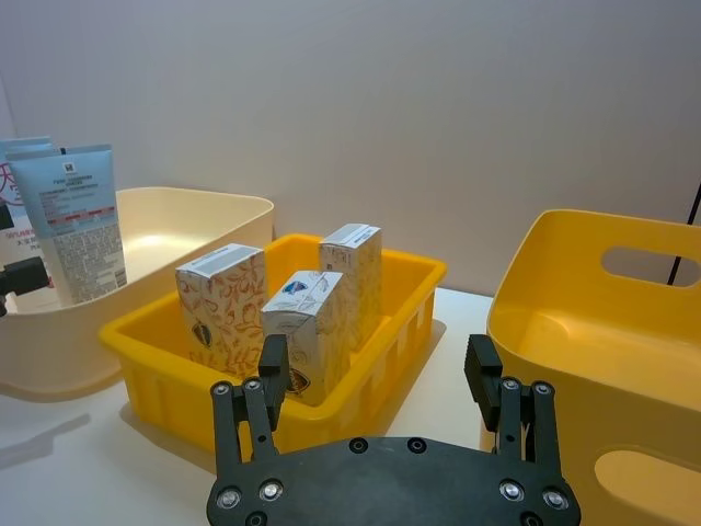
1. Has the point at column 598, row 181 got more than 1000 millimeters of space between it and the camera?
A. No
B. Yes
A.
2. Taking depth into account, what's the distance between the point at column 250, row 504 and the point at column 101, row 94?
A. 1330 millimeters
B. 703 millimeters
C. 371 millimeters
B.
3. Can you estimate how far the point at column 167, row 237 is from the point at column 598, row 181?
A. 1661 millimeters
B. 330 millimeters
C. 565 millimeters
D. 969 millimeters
C.
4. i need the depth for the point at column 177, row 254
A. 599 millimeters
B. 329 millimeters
A.
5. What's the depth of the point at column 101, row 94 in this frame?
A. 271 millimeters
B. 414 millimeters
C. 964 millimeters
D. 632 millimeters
D.
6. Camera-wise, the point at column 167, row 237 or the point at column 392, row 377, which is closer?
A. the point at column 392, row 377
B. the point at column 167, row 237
A.
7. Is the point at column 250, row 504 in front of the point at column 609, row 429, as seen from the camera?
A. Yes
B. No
A.
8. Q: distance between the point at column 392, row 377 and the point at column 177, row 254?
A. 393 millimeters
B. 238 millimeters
A.
